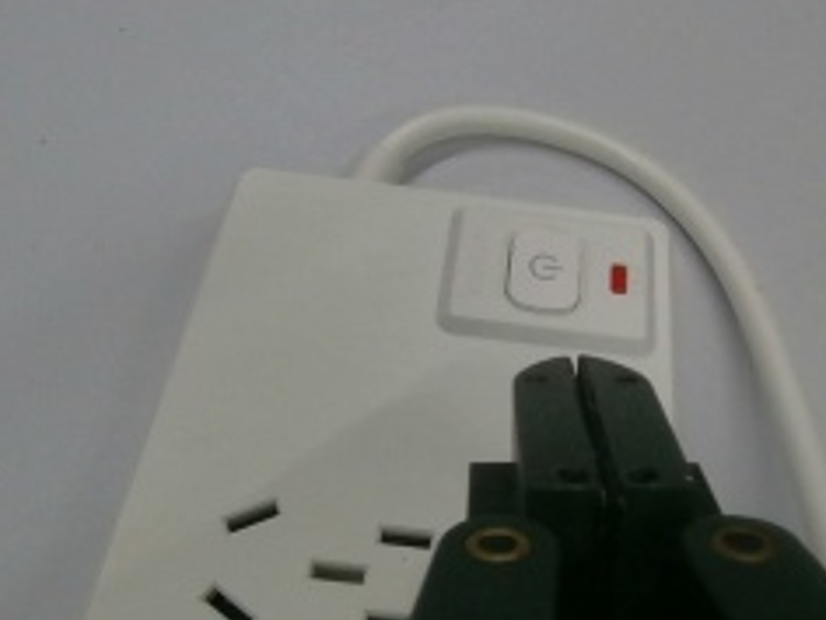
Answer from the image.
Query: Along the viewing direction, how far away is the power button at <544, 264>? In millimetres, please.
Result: 140
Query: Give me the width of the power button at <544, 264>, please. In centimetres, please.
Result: 1.3
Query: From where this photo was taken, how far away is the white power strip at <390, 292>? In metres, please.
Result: 0.136
